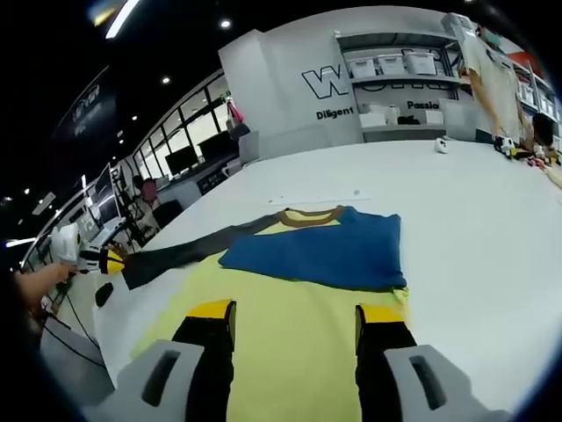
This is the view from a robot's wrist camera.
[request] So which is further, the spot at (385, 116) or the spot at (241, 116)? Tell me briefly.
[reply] The spot at (241, 116) is the farther one.
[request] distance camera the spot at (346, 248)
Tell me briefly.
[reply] It's 0.8 ft away.
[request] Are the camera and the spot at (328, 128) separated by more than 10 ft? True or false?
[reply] false
